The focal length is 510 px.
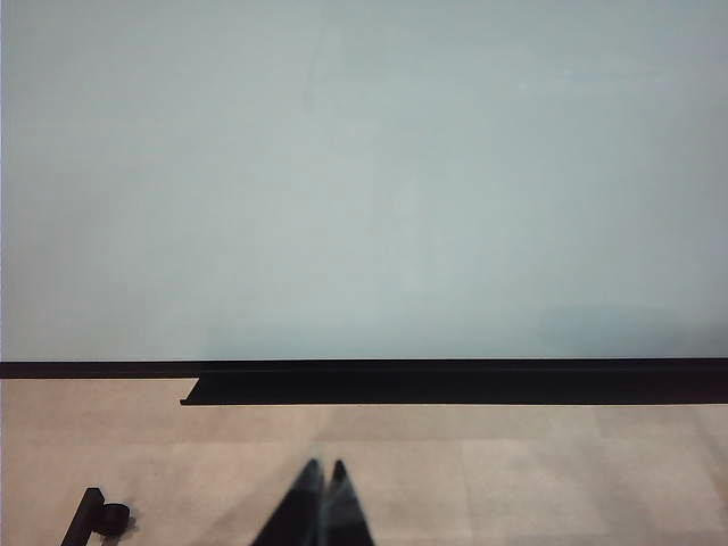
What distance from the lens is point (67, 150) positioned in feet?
1.678

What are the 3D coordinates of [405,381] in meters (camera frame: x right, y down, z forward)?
(0.036, 0.122, 0.587)

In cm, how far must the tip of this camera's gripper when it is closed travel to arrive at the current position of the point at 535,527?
41.2

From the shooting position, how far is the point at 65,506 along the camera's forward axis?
0.470 metres

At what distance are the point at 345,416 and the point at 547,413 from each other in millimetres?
211

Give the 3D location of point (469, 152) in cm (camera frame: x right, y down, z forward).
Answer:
(9.2, -11.7, 49.8)

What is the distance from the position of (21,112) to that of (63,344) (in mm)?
282

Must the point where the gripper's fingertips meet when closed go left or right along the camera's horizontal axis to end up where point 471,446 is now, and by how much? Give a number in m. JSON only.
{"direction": "right", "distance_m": 0.105}

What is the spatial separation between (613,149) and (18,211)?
1.987 feet

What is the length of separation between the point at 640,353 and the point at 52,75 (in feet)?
2.243

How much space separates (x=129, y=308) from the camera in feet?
1.981

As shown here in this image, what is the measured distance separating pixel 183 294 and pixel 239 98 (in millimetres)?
235

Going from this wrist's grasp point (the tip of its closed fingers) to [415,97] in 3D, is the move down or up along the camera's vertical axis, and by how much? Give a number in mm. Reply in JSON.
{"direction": "up", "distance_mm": 200}

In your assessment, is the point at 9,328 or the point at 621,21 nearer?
the point at 621,21

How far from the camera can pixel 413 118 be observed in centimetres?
48.4

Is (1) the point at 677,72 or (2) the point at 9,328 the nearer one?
(1) the point at 677,72

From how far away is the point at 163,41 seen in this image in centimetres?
45.9

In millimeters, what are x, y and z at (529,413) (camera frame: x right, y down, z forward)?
(162, 145, 540)

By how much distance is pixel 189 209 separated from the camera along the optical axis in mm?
538

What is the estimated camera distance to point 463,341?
2.008ft

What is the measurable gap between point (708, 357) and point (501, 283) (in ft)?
0.880

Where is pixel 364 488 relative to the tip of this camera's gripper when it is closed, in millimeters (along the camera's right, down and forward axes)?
(1, 159, 381)

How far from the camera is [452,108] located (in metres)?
0.479

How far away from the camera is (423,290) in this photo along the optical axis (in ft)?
1.900
